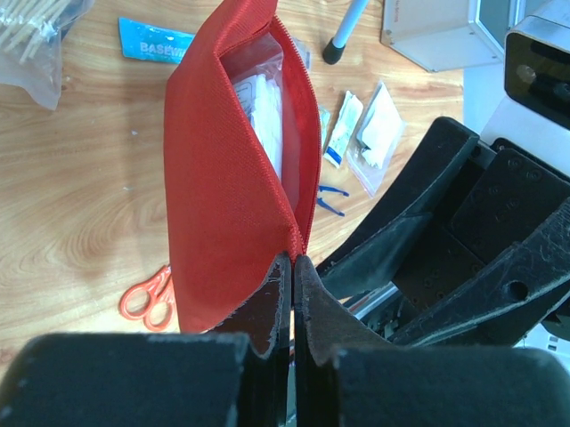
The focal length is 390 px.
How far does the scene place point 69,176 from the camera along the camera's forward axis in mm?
249

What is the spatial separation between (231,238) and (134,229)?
14.2 cm

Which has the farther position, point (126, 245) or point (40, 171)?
point (126, 245)

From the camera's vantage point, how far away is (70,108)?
245 mm

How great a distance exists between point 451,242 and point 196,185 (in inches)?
5.09

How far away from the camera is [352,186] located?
47.8 cm

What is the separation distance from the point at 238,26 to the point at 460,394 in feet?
0.570

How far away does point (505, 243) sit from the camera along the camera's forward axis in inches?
6.87

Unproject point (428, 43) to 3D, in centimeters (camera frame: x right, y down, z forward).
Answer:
(18.2, -21.5, 48.0)

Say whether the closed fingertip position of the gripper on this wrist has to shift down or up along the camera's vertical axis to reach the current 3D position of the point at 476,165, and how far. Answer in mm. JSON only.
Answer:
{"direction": "up", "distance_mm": 42}

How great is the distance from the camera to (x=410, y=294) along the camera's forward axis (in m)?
0.214

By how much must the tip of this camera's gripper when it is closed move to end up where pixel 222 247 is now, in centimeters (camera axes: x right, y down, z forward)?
(-3.2, -0.3, 2.7)

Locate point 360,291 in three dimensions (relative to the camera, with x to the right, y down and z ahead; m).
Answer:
(0.041, 0.042, 0.206)

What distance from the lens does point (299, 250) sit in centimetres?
15.1

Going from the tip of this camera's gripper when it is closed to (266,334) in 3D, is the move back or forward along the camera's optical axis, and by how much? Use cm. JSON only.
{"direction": "back", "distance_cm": 7.3}

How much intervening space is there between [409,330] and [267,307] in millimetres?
86

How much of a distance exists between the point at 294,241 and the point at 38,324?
193 millimetres

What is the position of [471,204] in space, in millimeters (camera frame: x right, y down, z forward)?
(91, -5, 185)

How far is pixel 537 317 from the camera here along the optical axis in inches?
6.09

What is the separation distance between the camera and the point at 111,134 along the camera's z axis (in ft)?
0.870

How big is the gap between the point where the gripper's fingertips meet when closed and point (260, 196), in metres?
0.029

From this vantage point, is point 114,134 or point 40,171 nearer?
point 40,171

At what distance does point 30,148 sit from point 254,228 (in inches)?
6.40

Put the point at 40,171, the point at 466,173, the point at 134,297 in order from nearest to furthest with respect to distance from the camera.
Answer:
the point at 466,173 → the point at 40,171 → the point at 134,297

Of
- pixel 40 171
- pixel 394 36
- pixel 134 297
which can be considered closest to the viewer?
pixel 40 171

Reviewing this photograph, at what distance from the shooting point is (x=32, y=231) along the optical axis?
23.6 centimetres

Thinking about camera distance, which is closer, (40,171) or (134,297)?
(40,171)
